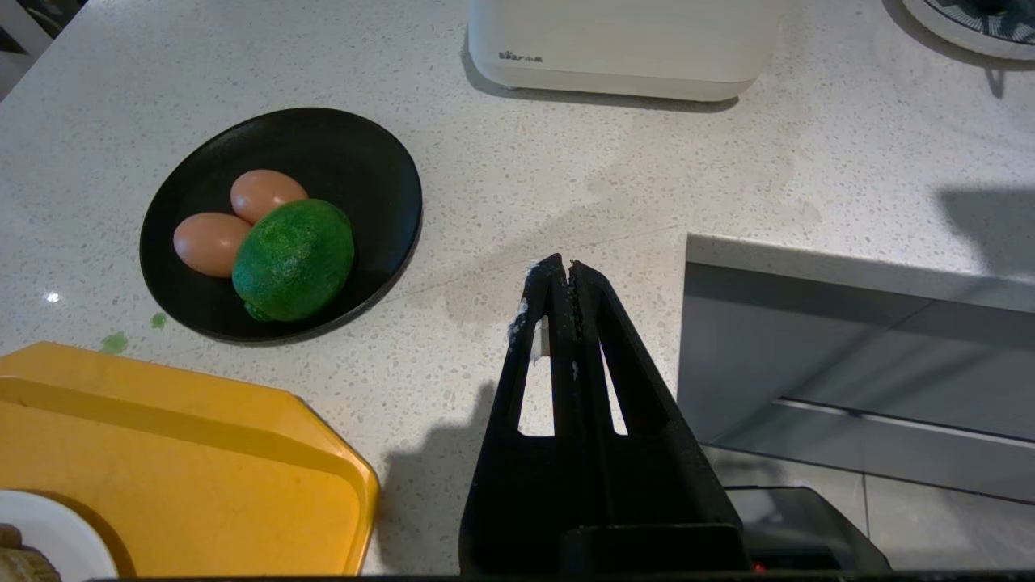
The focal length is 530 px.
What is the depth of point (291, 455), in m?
0.320
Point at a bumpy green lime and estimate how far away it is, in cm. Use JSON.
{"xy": [293, 259], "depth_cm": 31.8}
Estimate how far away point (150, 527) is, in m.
0.311
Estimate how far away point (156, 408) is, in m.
0.318
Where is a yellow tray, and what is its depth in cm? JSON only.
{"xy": [162, 453], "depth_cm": 33.0}
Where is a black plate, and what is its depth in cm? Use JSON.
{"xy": [356, 162], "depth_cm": 42.1}
